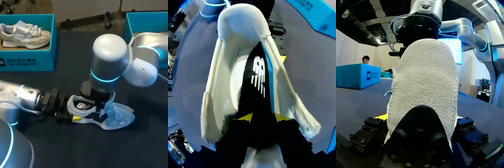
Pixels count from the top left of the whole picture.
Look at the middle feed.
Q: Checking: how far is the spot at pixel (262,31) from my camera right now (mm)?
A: Around 53 mm.
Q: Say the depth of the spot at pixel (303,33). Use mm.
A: Around 150 mm.
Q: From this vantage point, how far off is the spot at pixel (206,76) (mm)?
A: Around 160 mm.
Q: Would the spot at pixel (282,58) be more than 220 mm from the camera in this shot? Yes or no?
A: No.
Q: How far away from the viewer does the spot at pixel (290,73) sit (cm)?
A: Around 14.3 cm.
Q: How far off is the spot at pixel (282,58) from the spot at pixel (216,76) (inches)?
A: Around 4.0 in.
